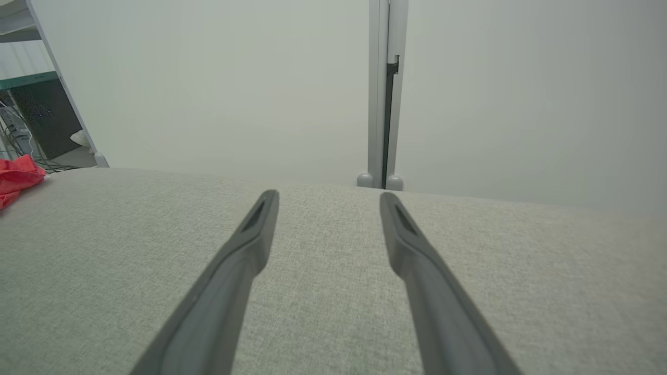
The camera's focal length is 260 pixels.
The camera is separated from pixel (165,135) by 75.3 centimeters.
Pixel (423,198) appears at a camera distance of 31.6 centimeters.
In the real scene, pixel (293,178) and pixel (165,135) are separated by 42.0 centimeters, point to point.
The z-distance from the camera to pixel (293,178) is 68.8 centimeters.
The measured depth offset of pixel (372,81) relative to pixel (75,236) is 26.3 centimeters.
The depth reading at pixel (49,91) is 148.7 centimeters.
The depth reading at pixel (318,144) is 61.7 centimeters.
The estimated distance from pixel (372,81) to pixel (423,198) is 30.4 centimeters.
